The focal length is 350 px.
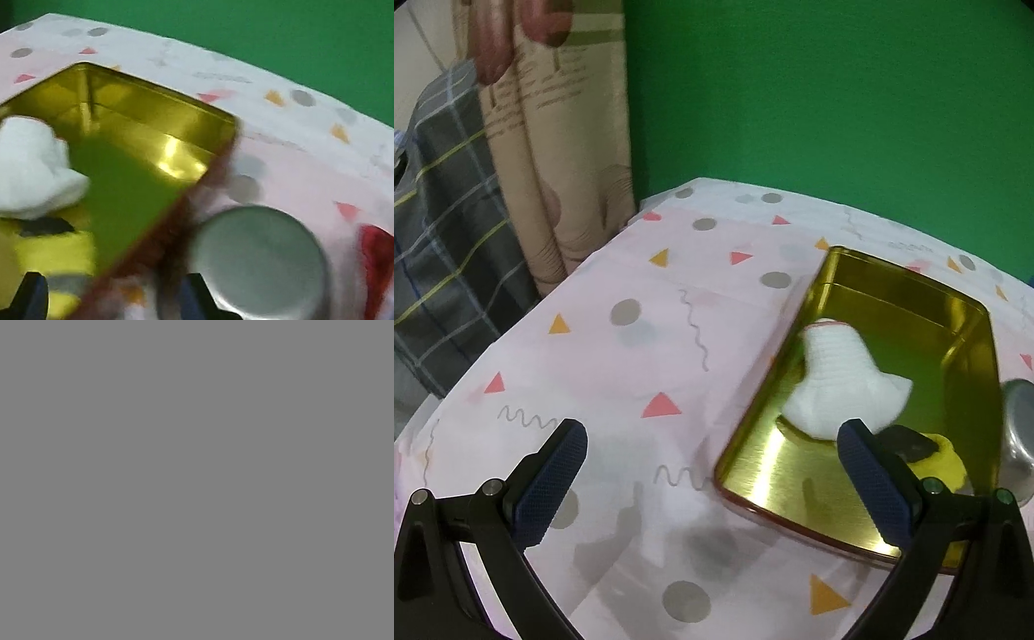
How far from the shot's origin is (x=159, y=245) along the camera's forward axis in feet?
0.674

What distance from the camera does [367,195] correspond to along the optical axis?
30.7 cm

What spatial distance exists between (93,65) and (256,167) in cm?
18.3

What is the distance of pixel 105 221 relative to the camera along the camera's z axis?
0.804 feet

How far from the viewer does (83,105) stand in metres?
0.343

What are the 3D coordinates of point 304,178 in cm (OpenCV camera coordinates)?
(10.0, 1.6, 31.0)

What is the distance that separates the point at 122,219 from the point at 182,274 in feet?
0.260

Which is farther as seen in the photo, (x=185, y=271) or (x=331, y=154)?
(x=331, y=154)

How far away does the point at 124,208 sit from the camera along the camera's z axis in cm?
25.6

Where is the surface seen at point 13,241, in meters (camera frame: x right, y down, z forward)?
(-0.128, 0.058, 0.217)

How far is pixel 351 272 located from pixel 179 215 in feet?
0.476

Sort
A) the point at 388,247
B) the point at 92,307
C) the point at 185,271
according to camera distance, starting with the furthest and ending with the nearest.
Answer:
the point at 388,247 → the point at 185,271 → the point at 92,307

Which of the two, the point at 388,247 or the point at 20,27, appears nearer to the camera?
the point at 388,247

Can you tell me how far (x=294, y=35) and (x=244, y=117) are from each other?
148mm

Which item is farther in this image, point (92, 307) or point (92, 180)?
point (92, 180)

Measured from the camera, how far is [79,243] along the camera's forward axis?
0.189m

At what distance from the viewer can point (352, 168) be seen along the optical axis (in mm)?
331

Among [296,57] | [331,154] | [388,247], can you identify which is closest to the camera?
[388,247]

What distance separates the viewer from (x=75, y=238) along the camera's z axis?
19.1 centimetres

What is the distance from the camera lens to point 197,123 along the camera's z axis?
0.980 ft

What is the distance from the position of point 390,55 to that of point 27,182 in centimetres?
41.6

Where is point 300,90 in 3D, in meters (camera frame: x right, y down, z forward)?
(0.133, -0.087, 0.425)

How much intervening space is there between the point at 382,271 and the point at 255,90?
272 millimetres
